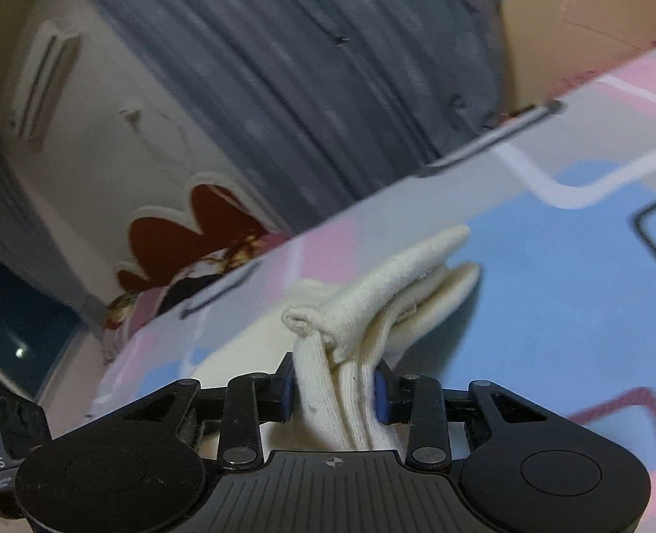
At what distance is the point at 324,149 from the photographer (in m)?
1.256

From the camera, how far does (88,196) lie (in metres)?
1.684

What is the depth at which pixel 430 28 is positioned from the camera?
0.857 meters

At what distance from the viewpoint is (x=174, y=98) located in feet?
4.137

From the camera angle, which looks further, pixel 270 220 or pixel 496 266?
pixel 270 220

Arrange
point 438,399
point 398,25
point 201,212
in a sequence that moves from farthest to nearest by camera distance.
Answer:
point 201,212, point 398,25, point 438,399

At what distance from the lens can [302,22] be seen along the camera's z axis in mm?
960

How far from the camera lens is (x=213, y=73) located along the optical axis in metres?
1.072

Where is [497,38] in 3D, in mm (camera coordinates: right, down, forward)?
(579, -804, 801)

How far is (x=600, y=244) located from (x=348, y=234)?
13.20 inches

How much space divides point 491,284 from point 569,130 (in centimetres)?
25.1

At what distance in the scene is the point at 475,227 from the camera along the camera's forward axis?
1.000 feet

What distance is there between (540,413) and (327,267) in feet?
1.270

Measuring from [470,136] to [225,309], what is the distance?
3.340ft

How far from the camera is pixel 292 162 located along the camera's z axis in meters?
1.292

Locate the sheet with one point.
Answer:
(551, 288)

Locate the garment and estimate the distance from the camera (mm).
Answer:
(378, 297), 153 mm

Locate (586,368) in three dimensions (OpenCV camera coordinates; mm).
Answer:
(164, 62, 149)

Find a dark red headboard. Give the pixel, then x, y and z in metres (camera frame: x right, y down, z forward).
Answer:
[196, 227], at (-0.711, -0.215, 1.652)

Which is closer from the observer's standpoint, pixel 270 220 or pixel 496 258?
pixel 496 258
